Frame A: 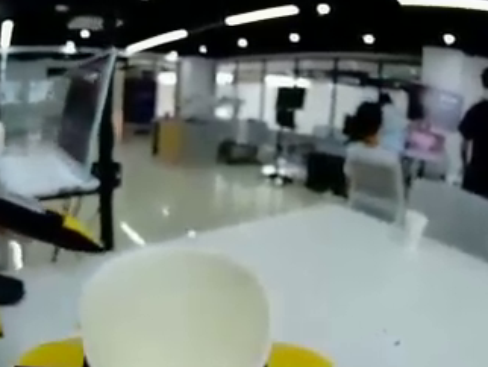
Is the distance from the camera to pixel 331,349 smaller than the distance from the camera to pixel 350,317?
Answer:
yes
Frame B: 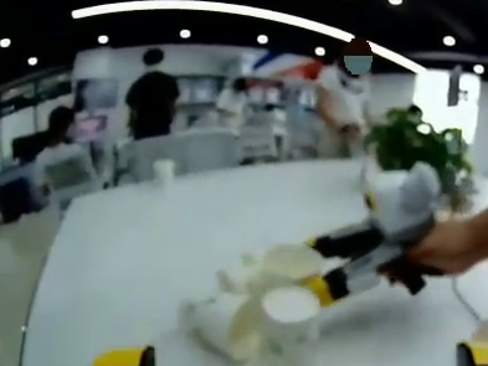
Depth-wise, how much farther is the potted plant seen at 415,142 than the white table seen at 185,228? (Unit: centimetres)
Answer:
11.1 cm
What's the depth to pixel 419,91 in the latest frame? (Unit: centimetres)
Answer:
518.0 cm
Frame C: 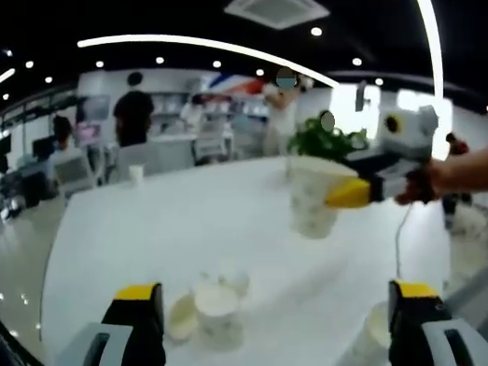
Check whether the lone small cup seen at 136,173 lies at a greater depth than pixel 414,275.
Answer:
yes
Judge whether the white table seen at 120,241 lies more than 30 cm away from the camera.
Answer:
yes
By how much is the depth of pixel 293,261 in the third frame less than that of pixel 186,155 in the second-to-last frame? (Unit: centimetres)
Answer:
85.2 cm
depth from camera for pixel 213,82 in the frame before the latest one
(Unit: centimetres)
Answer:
612.8 cm
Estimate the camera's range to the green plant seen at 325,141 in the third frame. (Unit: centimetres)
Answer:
82.2 cm
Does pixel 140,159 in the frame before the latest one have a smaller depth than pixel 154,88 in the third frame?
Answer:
yes
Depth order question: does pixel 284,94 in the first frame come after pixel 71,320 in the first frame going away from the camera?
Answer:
yes
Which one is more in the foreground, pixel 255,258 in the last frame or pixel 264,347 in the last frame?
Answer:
pixel 264,347 in the last frame
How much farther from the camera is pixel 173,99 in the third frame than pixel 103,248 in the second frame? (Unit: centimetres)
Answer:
501.4 cm
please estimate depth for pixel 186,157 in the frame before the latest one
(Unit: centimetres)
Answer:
126.8 cm
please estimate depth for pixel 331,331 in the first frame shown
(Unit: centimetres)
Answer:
37.7 cm
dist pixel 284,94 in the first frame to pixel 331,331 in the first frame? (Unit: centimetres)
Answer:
520.9 cm
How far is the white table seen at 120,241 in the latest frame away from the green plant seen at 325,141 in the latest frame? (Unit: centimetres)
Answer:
86.4 cm
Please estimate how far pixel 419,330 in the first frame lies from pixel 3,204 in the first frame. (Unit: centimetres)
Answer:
54.4 cm
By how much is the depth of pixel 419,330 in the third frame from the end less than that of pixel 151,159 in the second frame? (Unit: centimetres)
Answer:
79.4 cm
